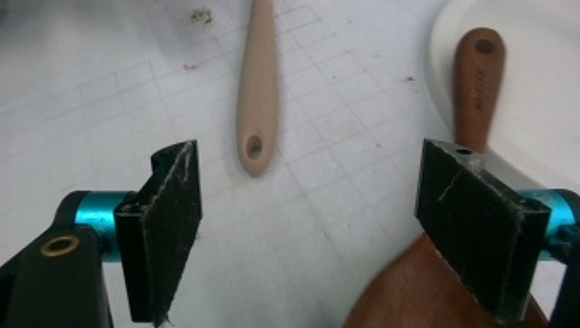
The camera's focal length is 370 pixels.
What depth does the camera see the spot at pixel x=522, y=62 at, in cm? 20.5 cm
Estimate how far from the lens the spot at pixel x=132, y=138 is. I need it in cm. 20.9 cm
Estimate how far from the lens the spot at pixel x=244, y=236 is. I need it in cm. 17.2 cm
Next, the distance between the spot at pixel x=170, y=205 and the spot at pixel x=522, y=62. I need it in cm. 20.6 cm
What is the depth value of the spot at pixel x=199, y=90, in cm? 22.6 cm
What's the z-distance of the spot at pixel x=548, y=95 from the camera, in cm? 19.1 cm
